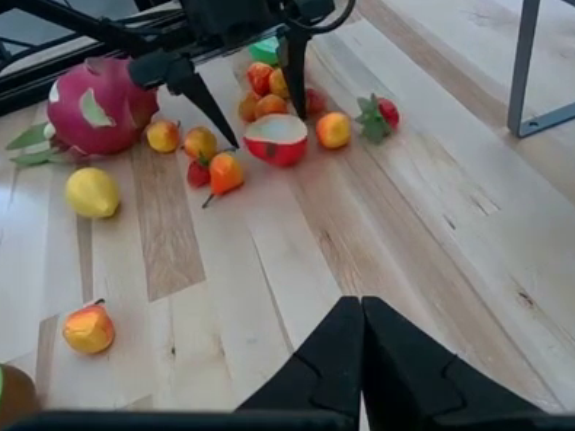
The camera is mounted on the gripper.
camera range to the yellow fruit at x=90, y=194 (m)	0.41
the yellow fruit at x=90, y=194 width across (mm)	43
